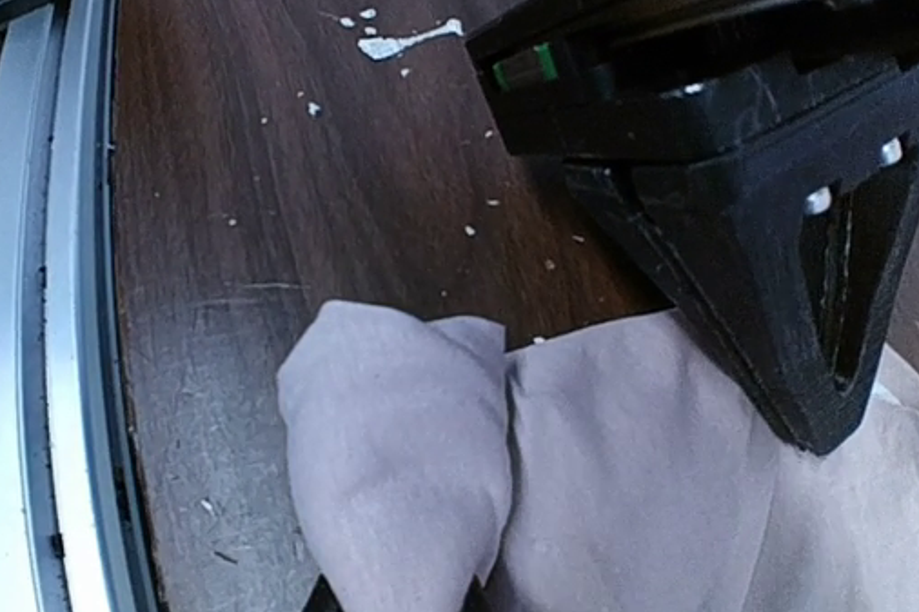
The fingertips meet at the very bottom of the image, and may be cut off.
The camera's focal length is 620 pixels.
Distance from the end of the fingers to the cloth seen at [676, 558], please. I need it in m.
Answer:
~0.053 metres.
